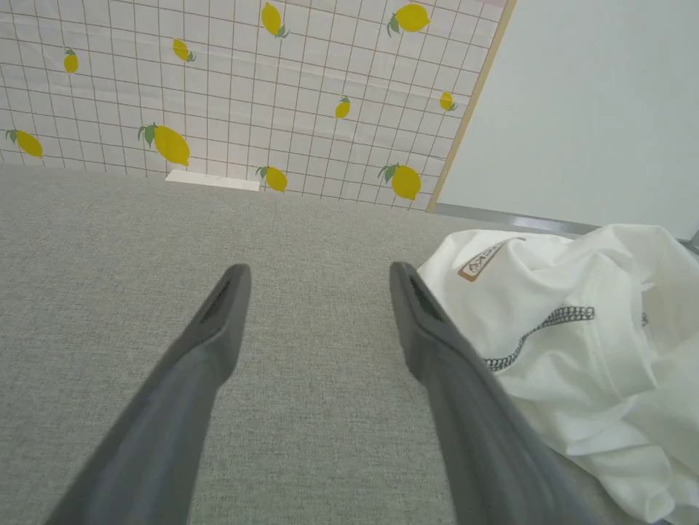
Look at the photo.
The surface at [69, 176] lies at a distance from the garment at [601, 343] of about 18 in.
The range from the camera to the garment at [601, 343] is 7 in.
Looking through the camera, the surface at [612, 419] is about 7 in away.
Looking at the surface at [69, 176] and the surface at [36, 265], the camera sits closer to the surface at [36, 265].
The nearer to the camera, of the surface at [381, 176] and the surface at [184, 262], is the surface at [184, 262].
Between the surface at [403, 202] and the surface at [284, 92], the nearer to the camera turns out to be the surface at [284, 92].
In the real scene, the surface at [381, 176] and the surface at [403, 202] are separated by 4 in, point to point.
